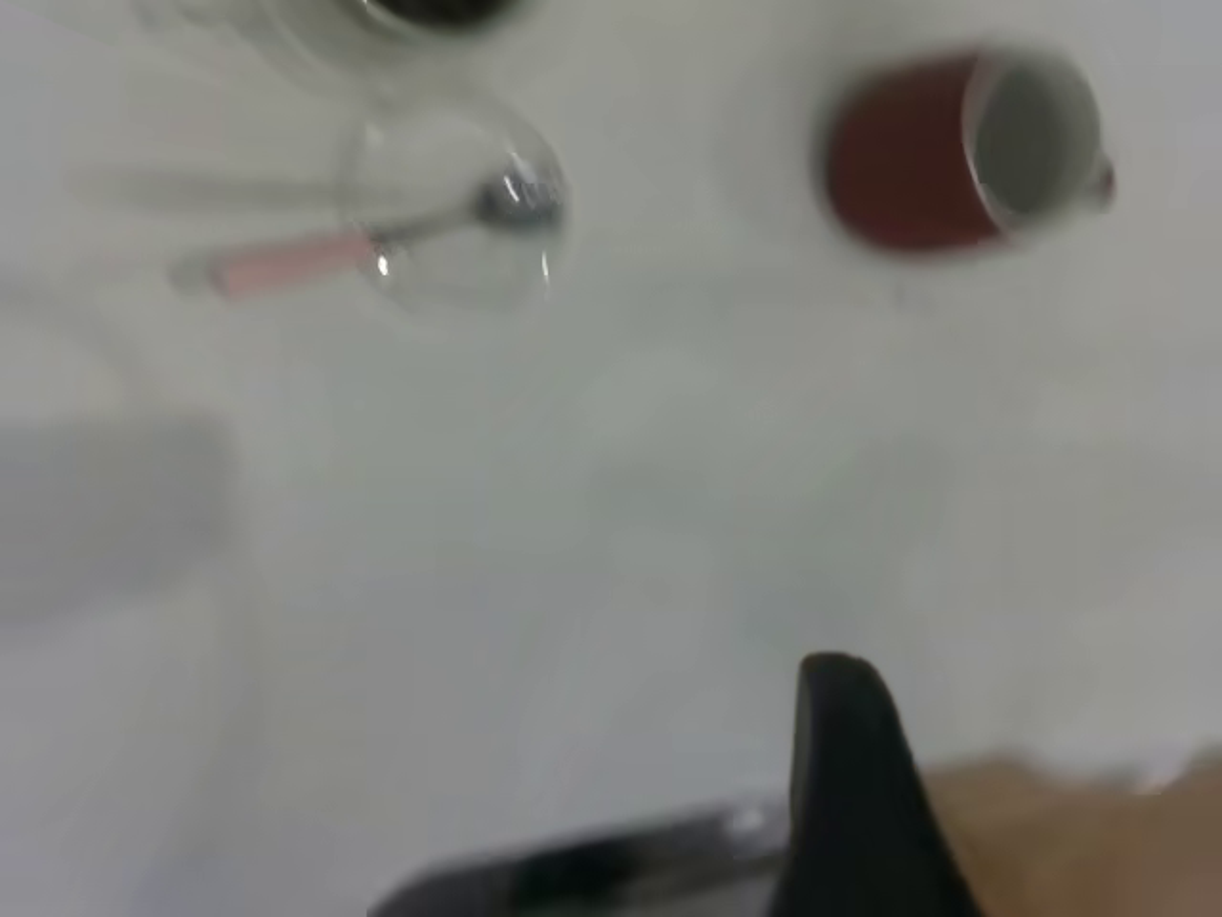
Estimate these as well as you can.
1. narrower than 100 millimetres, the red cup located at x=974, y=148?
Yes
